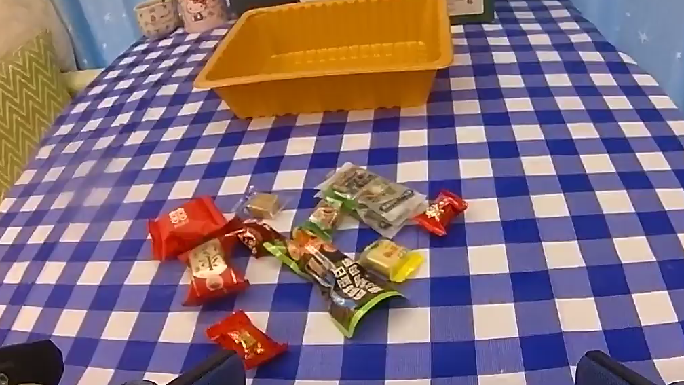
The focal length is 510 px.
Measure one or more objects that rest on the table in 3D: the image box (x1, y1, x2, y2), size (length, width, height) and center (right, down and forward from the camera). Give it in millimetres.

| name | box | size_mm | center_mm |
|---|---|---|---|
| black green snack packet | [284, 227, 403, 337] | [104, 40, 25] | [-10, 57, 347] |
| red snack packet | [180, 235, 249, 306] | [50, 49, 27] | [-98, 59, 367] |
| clear plastic snack packet | [356, 187, 427, 238] | [52, 27, 19] | [40, 17, 388] |
| red snack packet | [412, 190, 468, 236] | [35, 23, 17] | [75, 16, 381] |

